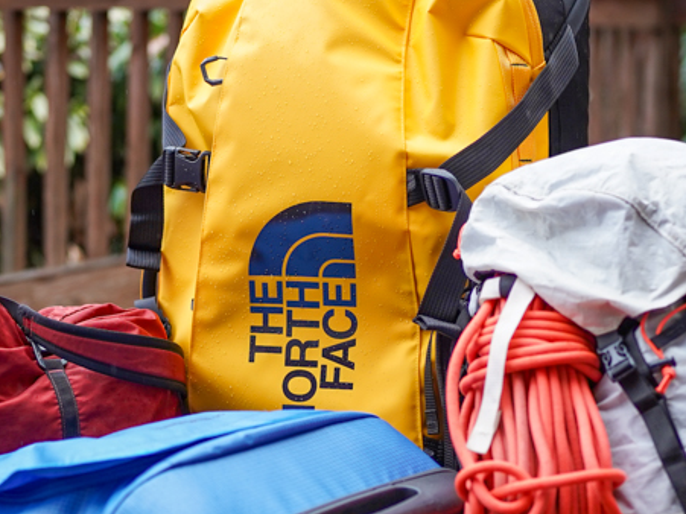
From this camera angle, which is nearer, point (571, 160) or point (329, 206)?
point (571, 160)

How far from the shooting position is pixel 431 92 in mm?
1749

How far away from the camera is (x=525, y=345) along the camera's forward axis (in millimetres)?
1359

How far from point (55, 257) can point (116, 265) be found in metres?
0.15

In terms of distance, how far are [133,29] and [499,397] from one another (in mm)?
2036

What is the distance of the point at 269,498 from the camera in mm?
1307

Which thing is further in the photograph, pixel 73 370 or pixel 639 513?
pixel 73 370

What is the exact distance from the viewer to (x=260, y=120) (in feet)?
5.79

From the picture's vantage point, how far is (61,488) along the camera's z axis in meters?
1.35

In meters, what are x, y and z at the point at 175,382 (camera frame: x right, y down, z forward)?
(-0.21, 0.16, 1.81)

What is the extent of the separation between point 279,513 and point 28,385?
0.53 meters

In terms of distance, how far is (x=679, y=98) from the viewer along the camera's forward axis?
498 centimetres

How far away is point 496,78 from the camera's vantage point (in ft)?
5.80

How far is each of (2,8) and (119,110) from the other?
58.3 inches

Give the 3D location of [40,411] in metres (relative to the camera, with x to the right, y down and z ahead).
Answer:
(-0.36, 0.18, 1.69)

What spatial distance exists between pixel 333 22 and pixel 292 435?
1.84ft

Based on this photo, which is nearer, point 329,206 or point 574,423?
point 574,423

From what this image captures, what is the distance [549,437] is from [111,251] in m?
2.96

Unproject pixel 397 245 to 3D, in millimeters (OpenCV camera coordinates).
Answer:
(64, -13, 1727)

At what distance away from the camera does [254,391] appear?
5.90 feet

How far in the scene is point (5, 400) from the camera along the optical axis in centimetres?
168
